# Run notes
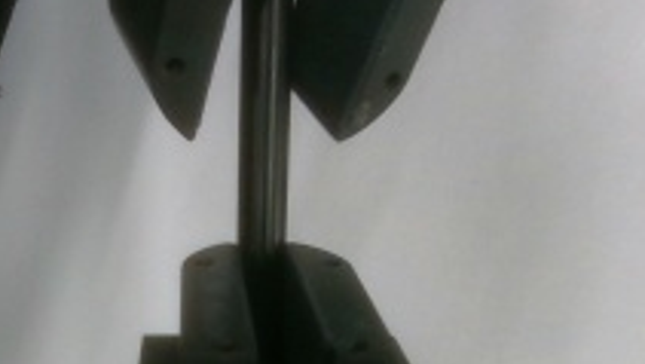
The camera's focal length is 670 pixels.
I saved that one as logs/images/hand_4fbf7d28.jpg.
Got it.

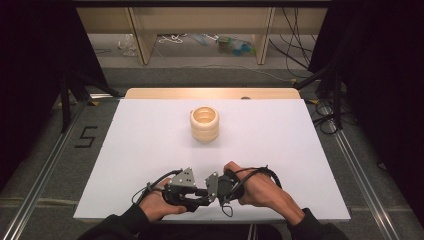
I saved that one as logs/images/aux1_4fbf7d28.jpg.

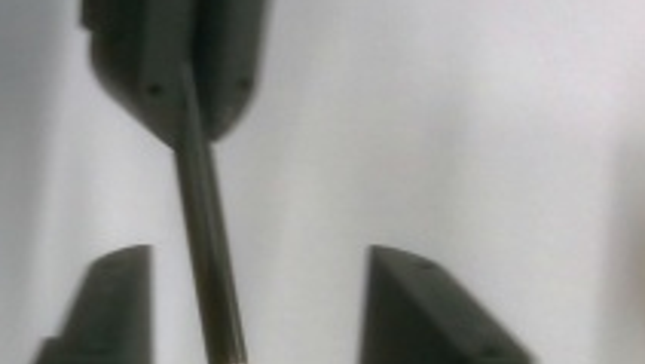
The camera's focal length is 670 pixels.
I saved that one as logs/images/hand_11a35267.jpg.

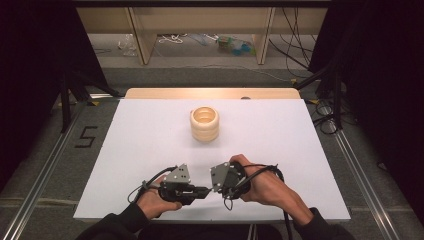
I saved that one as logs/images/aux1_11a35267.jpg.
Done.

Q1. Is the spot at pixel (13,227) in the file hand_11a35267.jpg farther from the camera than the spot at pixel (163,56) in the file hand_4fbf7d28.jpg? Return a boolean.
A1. True

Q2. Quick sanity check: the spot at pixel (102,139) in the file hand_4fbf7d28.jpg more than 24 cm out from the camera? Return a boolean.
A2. False

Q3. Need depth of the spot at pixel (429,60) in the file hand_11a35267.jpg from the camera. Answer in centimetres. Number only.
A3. 26.1

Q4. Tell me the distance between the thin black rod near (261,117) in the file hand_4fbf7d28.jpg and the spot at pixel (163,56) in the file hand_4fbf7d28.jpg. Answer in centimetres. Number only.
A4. 1.5

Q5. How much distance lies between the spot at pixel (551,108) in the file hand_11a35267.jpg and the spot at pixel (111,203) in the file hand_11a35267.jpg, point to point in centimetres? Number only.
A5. 18.3

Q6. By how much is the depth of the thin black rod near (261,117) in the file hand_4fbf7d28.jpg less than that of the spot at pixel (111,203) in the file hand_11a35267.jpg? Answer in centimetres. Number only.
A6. 10.4

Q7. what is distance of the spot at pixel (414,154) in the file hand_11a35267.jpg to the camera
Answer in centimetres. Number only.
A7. 25.2

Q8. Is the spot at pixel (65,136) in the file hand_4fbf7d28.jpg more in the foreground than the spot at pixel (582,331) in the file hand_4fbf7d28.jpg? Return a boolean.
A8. True

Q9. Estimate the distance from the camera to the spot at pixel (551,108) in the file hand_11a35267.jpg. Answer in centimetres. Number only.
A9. 28.9

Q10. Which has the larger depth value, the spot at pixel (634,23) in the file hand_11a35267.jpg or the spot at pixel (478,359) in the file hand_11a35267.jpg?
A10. spot at pixel (634,23) in the file hand_11a35267.jpg

